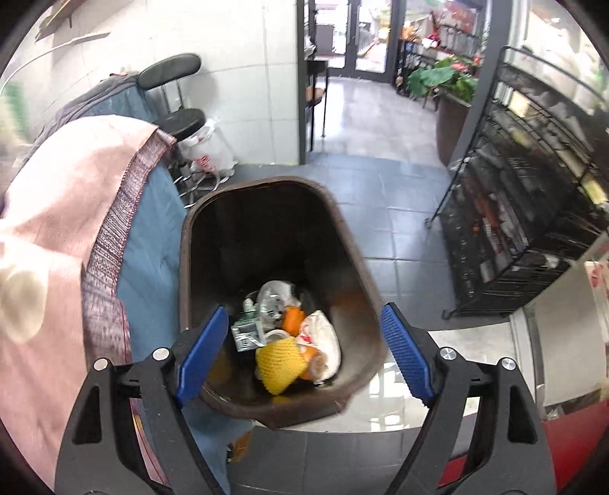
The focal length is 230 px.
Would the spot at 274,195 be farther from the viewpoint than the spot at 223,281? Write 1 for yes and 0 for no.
0
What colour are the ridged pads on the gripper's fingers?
The ridged pads are blue.
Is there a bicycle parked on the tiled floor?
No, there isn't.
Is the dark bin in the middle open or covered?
The bin is open at the top.
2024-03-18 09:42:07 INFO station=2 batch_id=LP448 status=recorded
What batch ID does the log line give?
LP448
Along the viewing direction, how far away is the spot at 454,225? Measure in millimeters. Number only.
820
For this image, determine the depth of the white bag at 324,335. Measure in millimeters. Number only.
406
